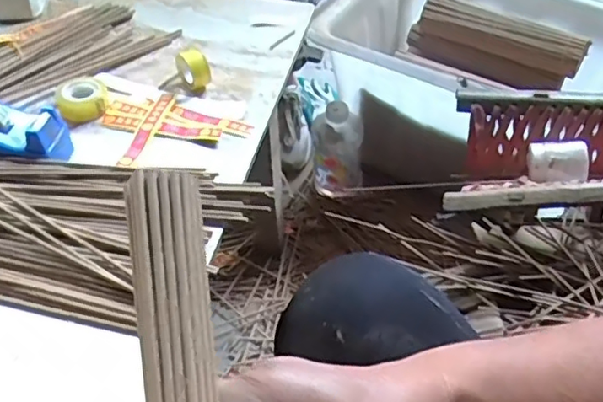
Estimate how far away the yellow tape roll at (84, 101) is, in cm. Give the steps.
Endpoints: (54, 101), (107, 101)
Actual size ≈ 5.5 cm
Size in pixels = 107 − 54 = 53 px
Focal length ≈ 590 px
Distance = focal length × actual size ÷ size in pixels = 590 × 5.5 ÷ 53 = 61.2 cm
